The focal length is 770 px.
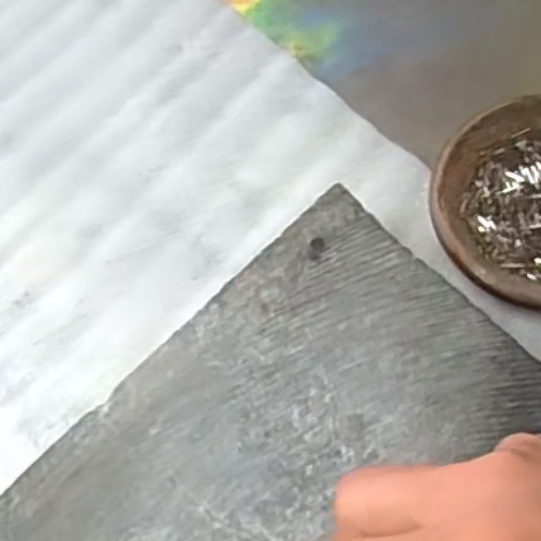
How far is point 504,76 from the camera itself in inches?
16.09

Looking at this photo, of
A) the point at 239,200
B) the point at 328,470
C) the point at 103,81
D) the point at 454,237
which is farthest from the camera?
the point at 103,81

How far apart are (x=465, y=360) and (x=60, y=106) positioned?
257 millimetres

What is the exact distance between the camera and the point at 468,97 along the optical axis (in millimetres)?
404

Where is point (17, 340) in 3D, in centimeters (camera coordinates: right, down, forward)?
(-11.5, 3.3, 35.8)

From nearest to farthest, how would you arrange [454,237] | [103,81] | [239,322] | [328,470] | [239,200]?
[328,470]
[239,322]
[454,237]
[239,200]
[103,81]

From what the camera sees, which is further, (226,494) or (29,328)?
(29,328)

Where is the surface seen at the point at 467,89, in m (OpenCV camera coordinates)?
(0.105, -0.096, 0.407)

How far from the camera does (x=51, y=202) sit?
39.0 cm

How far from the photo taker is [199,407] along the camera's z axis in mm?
276

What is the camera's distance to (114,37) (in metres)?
0.437

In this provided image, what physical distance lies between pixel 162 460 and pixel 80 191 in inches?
6.70

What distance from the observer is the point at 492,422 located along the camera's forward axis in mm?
264

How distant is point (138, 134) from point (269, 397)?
184 mm

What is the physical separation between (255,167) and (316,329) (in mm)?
130

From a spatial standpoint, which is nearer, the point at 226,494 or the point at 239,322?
the point at 226,494

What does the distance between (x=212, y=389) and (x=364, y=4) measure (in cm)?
25.8

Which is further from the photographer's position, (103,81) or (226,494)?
(103,81)

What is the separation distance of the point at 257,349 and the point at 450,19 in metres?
0.244

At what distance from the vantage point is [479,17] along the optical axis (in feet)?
1.396

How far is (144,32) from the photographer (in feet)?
1.437

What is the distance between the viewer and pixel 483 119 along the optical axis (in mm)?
372

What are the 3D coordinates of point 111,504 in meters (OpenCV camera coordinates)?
(-0.054, 0.080, 0.263)
